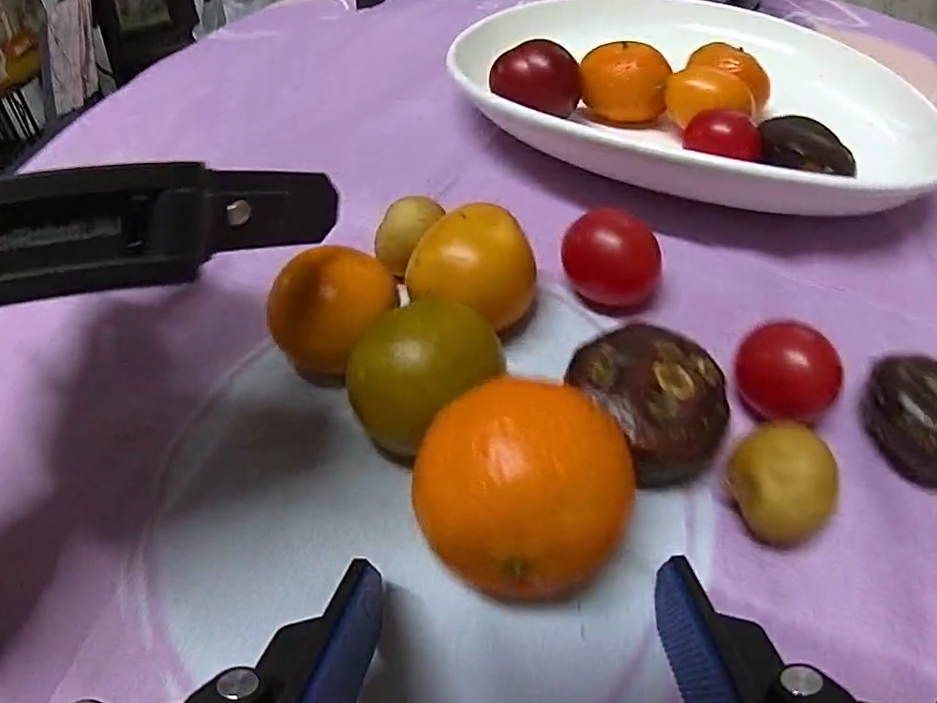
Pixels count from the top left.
If motion from the red fruit located at (788, 367)'s position to the small orange fruit located at (522, 482)'s position continued one more equal step, would it end up to the left or right of the small orange fruit located at (522, 482)?
Left.
To make the small orange fruit located at (522, 482)'s bounding box enclose the red fruit located at (788, 367) as well, do you extend it on the right or left side?
Right.
With columns numbered from the right edge, is the column shift that would bring the plate located at (902, 143) to the centre negative or positive?
Positive.
If a printer prints this photo starting from its bottom edge, which of the red fruit located at (788, 367) or the small orange fruit located at (522, 482) gets printed first?
The small orange fruit.
